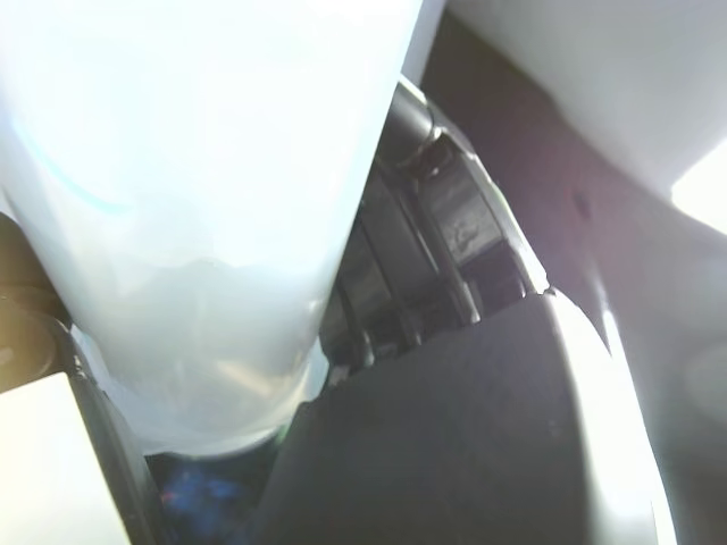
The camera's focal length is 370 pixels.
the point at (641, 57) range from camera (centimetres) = 35.6
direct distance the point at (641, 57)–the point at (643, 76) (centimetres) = 1.9
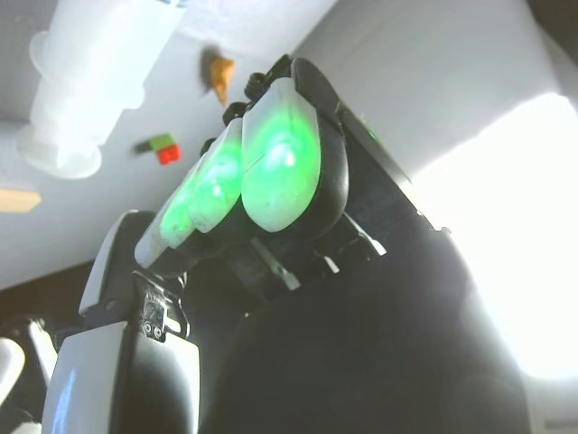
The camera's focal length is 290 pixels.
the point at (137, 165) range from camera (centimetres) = 45.3
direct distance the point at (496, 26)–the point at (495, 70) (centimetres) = 6.1
